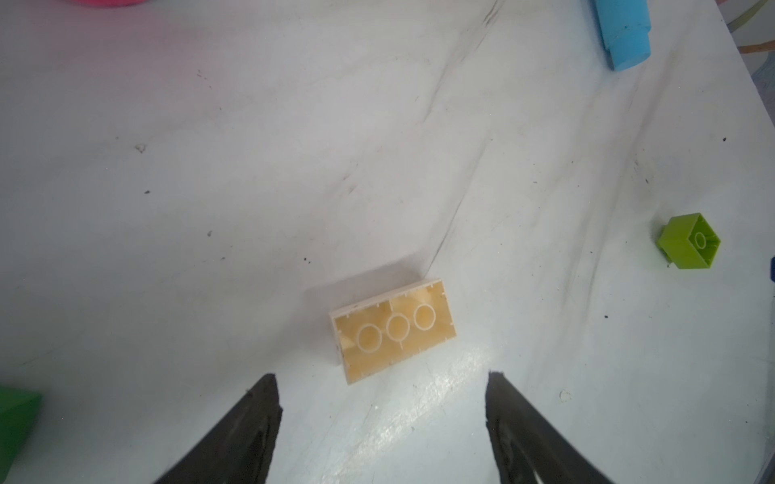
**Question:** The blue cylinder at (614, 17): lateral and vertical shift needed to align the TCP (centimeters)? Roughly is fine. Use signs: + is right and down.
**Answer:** [20, -14]

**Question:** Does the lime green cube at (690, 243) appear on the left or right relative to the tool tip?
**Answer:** right

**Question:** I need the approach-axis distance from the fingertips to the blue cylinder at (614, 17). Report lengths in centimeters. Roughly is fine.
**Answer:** 23

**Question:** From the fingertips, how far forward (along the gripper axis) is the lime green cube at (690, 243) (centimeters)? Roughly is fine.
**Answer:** 14

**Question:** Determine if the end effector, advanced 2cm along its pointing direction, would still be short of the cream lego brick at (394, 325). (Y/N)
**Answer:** Y.

